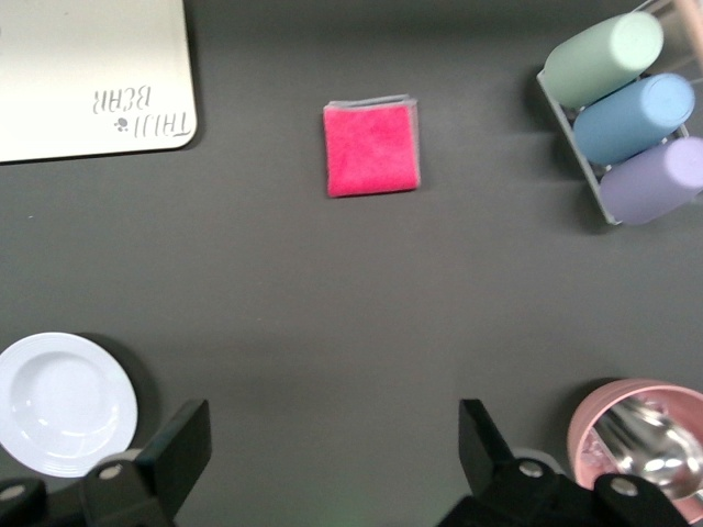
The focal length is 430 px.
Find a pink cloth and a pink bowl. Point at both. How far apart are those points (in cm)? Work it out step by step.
Pink cloth: pixel (372, 148), depth ≈ 54.8 cm
Pink bowl: pixel (615, 412), depth ≈ 57.3 cm
Difference in the image plane ≈ 48.2 cm
Depth difference = 57.3 - 54.8 = 2.5 cm
Straight-line distance = sqrt(difference in the image plane^2 + depth difference^2) = sqrt(48.2^2 + 2.5^2) = 48.3 cm
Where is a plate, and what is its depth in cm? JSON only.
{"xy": [60, 401], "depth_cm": 63.3}
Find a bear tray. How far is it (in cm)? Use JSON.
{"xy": [93, 77], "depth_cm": 56.9}
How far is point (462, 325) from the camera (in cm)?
59.9
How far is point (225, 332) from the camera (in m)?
0.61
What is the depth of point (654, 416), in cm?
56.1
